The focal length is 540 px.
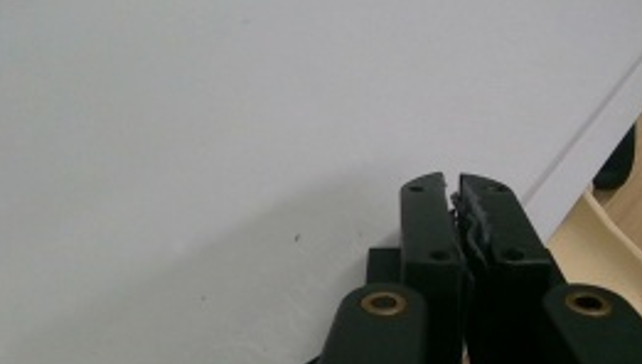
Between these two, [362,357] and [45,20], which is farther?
[45,20]

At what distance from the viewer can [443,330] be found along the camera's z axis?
7.5 centimetres

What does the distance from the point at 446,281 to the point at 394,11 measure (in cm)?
8.9

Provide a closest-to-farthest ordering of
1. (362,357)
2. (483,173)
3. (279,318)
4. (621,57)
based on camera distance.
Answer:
(362,357), (279,318), (483,173), (621,57)

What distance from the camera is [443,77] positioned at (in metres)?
0.134

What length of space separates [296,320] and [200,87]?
2.08 inches

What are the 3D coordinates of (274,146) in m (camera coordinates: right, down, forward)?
(-0.009, -0.007, 0.114)

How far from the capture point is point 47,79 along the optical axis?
0.110m

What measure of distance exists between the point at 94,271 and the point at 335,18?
0.080 m

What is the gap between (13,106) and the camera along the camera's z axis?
10.5 cm

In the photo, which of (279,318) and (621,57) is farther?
(621,57)

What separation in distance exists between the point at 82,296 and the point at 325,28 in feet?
0.262

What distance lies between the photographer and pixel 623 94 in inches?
5.66

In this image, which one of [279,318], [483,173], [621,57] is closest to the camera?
[279,318]

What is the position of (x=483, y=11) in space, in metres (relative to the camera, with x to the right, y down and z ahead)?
(0.046, -0.048, 0.149)

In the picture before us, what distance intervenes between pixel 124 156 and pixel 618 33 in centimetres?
14.6

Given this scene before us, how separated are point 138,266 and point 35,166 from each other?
0.026m

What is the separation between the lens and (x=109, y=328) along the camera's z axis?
9.1cm

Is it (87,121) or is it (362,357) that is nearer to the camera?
(362,357)

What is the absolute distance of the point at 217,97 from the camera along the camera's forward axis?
0.382 ft

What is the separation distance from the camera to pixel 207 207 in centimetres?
10.4

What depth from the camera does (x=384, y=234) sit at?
0.110 metres

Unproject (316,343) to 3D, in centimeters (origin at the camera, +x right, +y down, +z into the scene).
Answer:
(-0.1, 2.9, 9.7)
